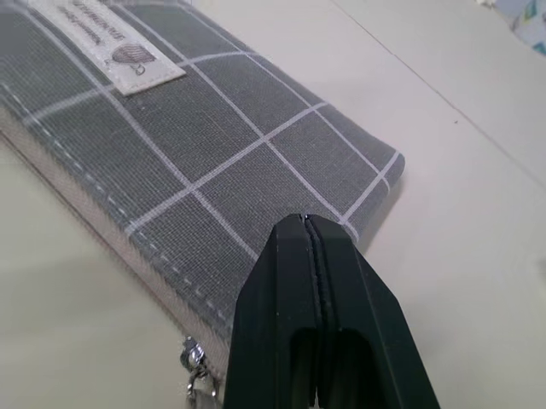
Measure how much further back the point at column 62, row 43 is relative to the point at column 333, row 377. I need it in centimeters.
5.5

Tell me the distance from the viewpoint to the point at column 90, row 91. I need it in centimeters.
10.7

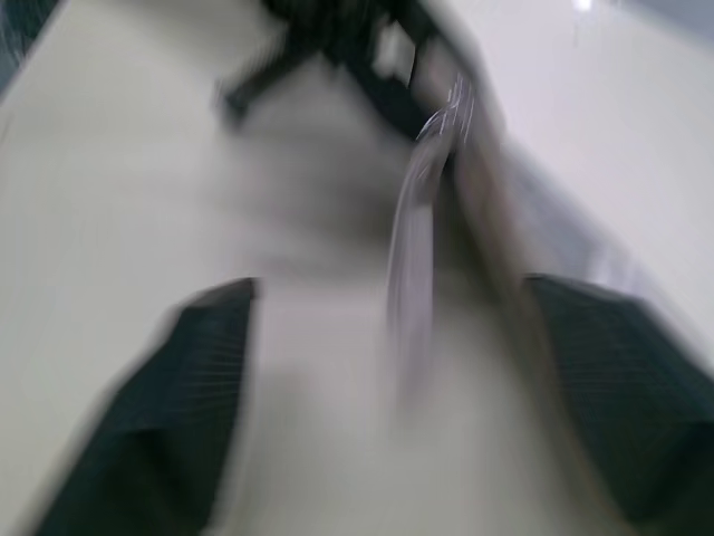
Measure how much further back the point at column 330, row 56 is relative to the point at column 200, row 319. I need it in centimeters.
8.5

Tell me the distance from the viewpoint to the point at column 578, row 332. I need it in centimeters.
7.8

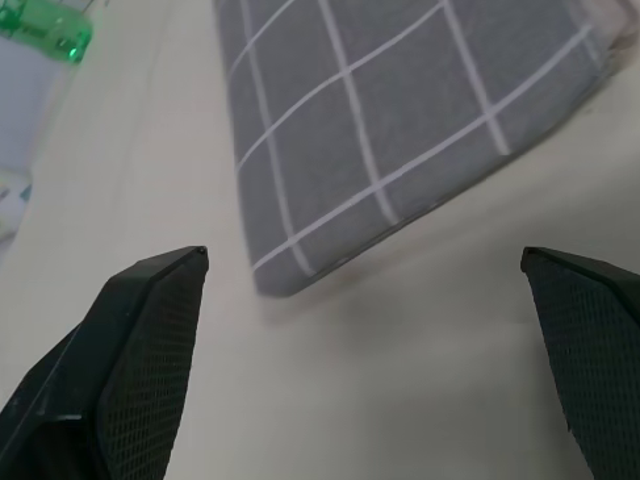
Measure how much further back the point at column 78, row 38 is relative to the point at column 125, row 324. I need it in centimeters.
46.7

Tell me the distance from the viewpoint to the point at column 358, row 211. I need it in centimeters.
13.6

